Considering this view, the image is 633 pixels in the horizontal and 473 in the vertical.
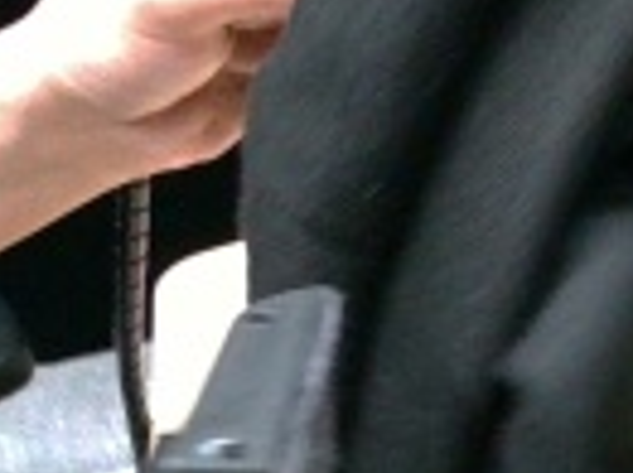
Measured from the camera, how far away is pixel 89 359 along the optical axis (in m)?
1.522

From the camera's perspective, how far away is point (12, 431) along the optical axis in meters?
1.447

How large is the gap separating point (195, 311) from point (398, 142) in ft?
1.222

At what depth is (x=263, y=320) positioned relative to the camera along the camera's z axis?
0.106 m

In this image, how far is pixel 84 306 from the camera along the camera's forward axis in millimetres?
1253

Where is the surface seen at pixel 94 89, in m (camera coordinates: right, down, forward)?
(-0.056, -0.037, 0.276)

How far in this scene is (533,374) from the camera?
5.45 inches

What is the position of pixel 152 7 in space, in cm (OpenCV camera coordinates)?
(-3.7, -5.2, 24.5)

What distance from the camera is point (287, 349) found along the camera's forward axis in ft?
0.310

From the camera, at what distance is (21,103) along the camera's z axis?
0.976 ft

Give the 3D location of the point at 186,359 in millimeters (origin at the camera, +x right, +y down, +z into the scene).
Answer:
(-58, 56, 477)

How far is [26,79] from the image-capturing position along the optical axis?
29.2 cm

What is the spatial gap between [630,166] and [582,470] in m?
0.045

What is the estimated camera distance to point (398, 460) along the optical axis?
0.147 m
